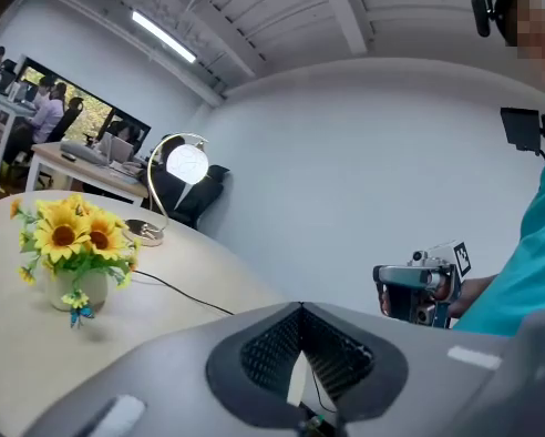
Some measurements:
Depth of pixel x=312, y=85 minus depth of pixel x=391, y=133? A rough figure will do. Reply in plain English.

Taking pixel x=391, y=133 as the reference, pixel x=312, y=85 is farther away by 71 cm.

